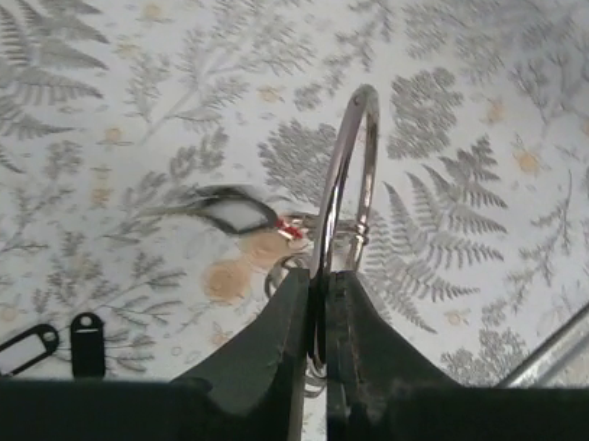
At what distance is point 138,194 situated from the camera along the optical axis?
1.247 ft

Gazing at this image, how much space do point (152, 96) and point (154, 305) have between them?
0.140 meters

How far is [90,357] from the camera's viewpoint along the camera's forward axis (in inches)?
14.70

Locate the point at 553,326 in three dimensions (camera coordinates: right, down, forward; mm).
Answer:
(187, 76, 395)

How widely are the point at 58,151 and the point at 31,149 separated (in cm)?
1.7

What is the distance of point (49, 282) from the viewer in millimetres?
376

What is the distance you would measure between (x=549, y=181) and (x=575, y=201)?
0.025 metres

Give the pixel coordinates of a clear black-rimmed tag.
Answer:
(19, 349)

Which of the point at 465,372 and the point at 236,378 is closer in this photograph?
the point at 236,378

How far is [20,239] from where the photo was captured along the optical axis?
375 millimetres

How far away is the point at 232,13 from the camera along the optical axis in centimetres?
38.6

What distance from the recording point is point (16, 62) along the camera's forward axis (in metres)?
0.377

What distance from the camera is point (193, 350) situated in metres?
0.380

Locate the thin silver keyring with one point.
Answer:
(350, 178)

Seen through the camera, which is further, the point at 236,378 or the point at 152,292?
the point at 152,292

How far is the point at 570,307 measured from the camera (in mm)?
396

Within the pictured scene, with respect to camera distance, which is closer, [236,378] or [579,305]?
[236,378]

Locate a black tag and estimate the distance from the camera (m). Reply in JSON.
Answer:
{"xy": [87, 341], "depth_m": 0.374}

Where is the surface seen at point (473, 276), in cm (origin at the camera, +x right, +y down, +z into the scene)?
(12.7, 4.0, 39.2)

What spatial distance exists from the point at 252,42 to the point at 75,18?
0.118m
